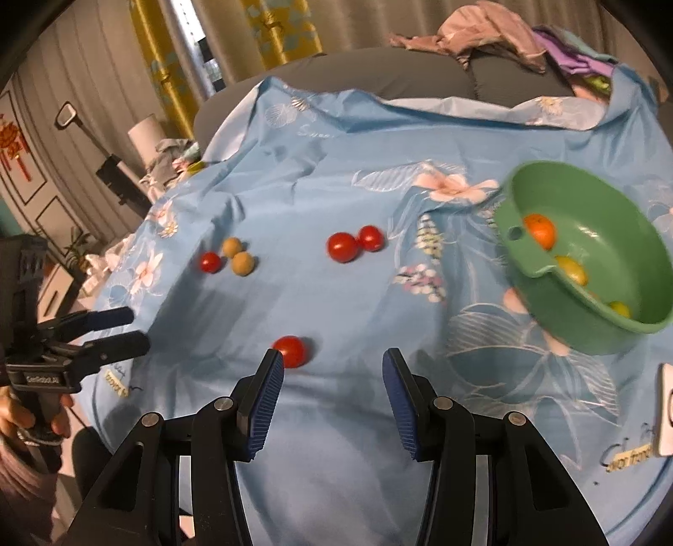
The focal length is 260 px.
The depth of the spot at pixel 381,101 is 0.435 meters.
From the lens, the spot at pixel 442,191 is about 0.261 meters away.
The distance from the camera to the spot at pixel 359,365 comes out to 0.180 meters.
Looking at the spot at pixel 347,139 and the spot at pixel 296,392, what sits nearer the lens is the spot at pixel 296,392.
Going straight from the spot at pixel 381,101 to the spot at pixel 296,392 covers 0.550 meters.
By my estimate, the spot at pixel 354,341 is 0.202 meters from the camera.
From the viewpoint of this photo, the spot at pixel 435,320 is 0.163 meters away.
